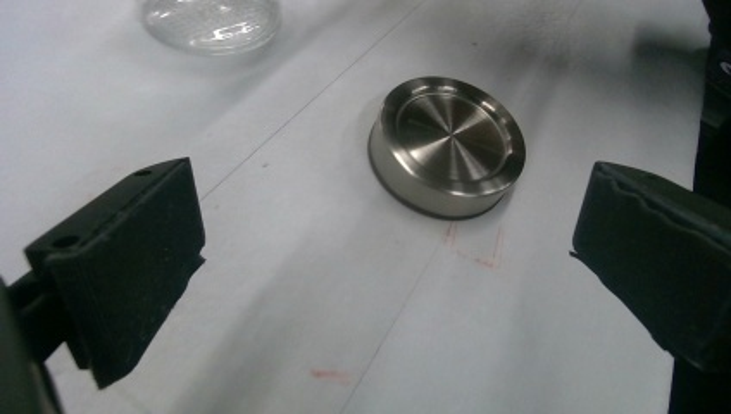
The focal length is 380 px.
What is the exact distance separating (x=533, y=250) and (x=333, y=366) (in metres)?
0.105

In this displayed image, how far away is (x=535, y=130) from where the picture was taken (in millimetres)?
215

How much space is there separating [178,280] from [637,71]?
32.4 cm

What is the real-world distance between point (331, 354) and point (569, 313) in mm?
104

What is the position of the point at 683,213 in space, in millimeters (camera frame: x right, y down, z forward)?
(55, 1, 64)

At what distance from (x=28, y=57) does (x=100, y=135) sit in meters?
0.060

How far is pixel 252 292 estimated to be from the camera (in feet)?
0.458

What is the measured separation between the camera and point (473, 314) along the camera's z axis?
0.152m

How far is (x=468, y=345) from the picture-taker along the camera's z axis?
0.477 ft

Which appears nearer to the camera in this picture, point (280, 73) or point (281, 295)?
point (281, 295)

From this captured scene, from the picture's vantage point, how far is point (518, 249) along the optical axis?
0.172 metres

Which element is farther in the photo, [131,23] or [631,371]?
[131,23]

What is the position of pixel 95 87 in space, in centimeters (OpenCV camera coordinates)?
(-12.6, -5.6, 17.3)

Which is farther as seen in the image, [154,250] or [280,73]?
[280,73]

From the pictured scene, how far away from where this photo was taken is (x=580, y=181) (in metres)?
0.201

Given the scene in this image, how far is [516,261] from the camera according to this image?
16.8 cm

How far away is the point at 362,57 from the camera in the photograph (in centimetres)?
21.8

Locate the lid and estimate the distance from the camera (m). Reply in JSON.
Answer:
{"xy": [449, 145], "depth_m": 0.172}
